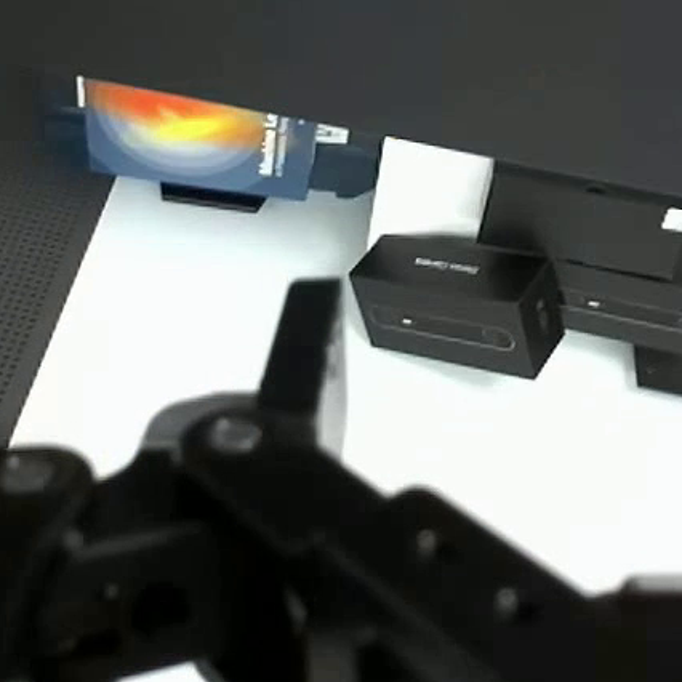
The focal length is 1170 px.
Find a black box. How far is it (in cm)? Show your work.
Pixel: (460, 304)
Endpoints: (351, 279), (561, 322)
Size in the image = sqrt((561 - 351)**2 + (322 - 279)**2) = 214 px
Physical size ~ 22.1 cm
Depth = focal length * physical size / size in the image = 1170 * 22.1 / 214 = 120.8 cm
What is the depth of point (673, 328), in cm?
122.3
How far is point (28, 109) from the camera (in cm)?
138.4
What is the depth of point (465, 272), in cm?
118.4
